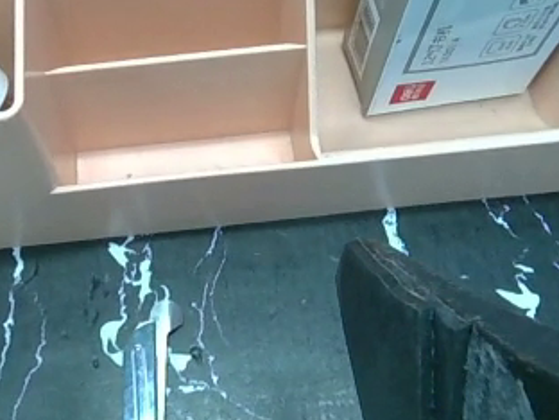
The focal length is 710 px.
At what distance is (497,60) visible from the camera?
0.723 ft

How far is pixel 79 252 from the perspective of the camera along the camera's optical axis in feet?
0.796

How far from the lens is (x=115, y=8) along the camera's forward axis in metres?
0.219

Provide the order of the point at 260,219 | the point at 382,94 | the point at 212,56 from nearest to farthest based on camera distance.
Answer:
1. the point at 212,56
2. the point at 382,94
3. the point at 260,219

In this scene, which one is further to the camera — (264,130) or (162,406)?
(264,130)

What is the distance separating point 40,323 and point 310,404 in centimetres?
9.3

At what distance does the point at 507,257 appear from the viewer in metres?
0.256

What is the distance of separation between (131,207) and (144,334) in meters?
0.043

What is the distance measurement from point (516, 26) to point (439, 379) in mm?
132

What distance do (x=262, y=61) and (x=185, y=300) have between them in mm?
84

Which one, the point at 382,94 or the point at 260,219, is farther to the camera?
the point at 260,219

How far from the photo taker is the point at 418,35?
0.200 m

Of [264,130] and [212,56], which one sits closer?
[212,56]

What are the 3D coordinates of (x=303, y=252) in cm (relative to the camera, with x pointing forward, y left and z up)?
(25.0, -0.8, -1.4)

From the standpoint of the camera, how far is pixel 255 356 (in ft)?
0.770

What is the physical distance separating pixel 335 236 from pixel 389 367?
13.1 centimetres

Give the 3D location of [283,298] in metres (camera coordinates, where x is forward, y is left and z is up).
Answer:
(0.243, -0.001, -0.030)

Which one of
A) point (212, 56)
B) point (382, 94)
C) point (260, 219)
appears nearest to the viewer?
point (212, 56)

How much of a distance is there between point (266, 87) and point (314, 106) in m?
0.019

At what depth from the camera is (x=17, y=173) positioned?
191mm

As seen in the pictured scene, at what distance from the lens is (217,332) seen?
0.236m

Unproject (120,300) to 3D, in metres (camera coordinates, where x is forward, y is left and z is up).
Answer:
(0.238, 0.054, -0.031)

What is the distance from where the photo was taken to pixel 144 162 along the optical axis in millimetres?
245
